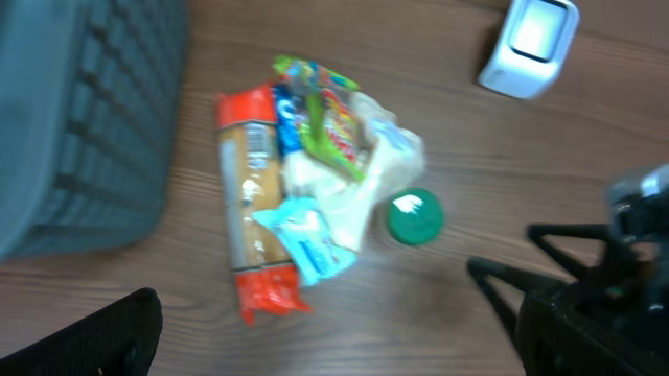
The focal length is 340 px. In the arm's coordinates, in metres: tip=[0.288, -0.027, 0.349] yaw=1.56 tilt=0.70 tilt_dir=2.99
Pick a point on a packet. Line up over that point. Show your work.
Packet: pixel (263, 266)
Spot straight below the gripper: (302, 280)
Error right in the image ≈ -0.045 m
Error up in the image ≈ 0.015 m
Image right, in the arm's axes = (cos(yaw), sin(yaw)) = (cos(1.56), sin(1.56)) = (0.011, 1.000)
Image up, in the arm's axes = (-sin(yaw), cos(yaw)) = (-1.000, 0.011)
Move = error right · image right + error up · image up = -0.045 · (0.011, 1.000) + 0.015 · (-1.000, 0.011) = (-0.015, -0.045) m
New position = tip + move = (0.288, -0.027) + (-0.015, -0.045) = (0.273, -0.072) m
Length of the move = √((-0.015)² + (-0.045)²) = 0.047 m
Already lined up (within 0.02 m)? 0.047 ≥ 0.02, so no
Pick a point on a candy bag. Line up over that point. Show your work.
Candy bag: pixel (296, 222)
Spot straight below the gripper: (302, 280)
Error right in the image ≈ -0.010 m
Error up in the image ≈ 0.064 m
Image right, in the arm's axes = (cos(yaw), sin(yaw)) = (cos(1.56), sin(1.56)) = (0.011, 1.000)
Image up, in the arm's axes = (-sin(yaw), cos(yaw)) = (-1.000, 0.011)
Move = error right · image right + error up · image up = -0.010 · (0.011, 1.000) + 0.064 · (-1.000, 0.011) = (-0.064, -0.009) m
New position = tip + move = (0.288, -0.027) + (-0.064, -0.009) = (0.224, -0.036) m
Length of the move = √((-0.064)² + (-0.009)²) = 0.065 m
Already lined up (within 0.02 m)? 0.065 ≥ 0.02, so no
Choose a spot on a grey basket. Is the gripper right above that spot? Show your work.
Grey basket: pixel (94, 51)
Spot straight below the gripper: (302, 280)
Error right in the image ≈ -0.156 m
Error up in the image ≈ 0.157 m
Image right, in the arm's axes = (cos(yaw), sin(yaw)) = (cos(1.56), sin(1.56)) = (0.011, 1.000)
Image up, in the arm's axes = (-sin(yaw), cos(yaw)) = (-1.000, 0.011)
Move = error right · image right + error up · image up = -0.156 · (0.011, 1.000) + 0.157 · (-1.000, 0.011) = (-0.159, -0.154) m
New position = tip + move = (0.288, -0.027) + (-0.159, -0.154) = (0.129, -0.181) m
Length of the move = √((-0.159)² + (-0.154)²) = 0.221 m
Lined up (within 0.02 m)? 0.221 ≥ 0.02, so no
